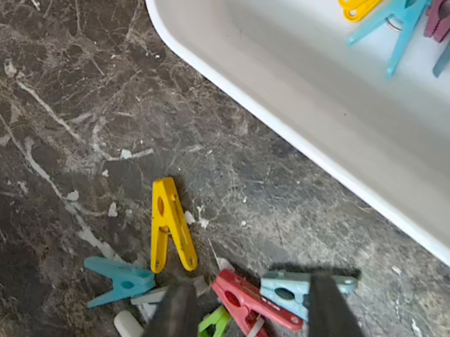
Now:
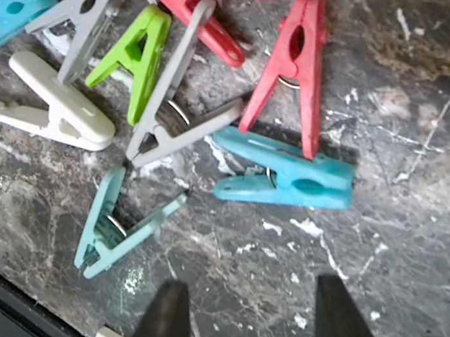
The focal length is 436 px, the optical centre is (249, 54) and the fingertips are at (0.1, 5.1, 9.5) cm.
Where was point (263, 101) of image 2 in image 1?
out of view
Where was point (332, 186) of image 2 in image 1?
out of view
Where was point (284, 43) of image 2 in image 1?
out of view
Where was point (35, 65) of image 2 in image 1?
[129, 322]
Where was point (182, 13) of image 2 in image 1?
[243, 325]
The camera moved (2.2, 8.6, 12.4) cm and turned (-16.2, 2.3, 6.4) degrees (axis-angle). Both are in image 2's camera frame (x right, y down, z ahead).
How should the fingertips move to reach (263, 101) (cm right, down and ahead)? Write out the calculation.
In image 1: out of view, so can't triangulate
Depth: about 16.1 cm
Right of the camera = (x - centre x) * depth / focal length = (263 - 249) * 16.1 / 436 = 0.5 cm
Down from the camera = (y - centre y) * depth / focal length = (101 - 54) * 16.1 / 436 = 1.7 cm
From the fingertips = (right, down, depth) - fingertips = (0.5, 1.7, 16.1) - (0.1, 5.1, 9.5) = (0.4, -3.4, 6.6) cm
Would closing now pinch that exact spot? no
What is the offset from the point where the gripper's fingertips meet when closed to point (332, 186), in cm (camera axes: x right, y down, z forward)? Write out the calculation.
In image 1: out of view, so can't triangulate
Depth: about 15.7 cm
Right of the camera: about 3.0 cm
Down from the camera: about 4.5 cm
From the fingertips = (right, down, depth) - fingertips = (3.0, 4.5, 15.7) - (0.1, 5.1, 9.5) = (2.9, -0.6, 6.2) cm
Would closing now pinch that exact spot? no
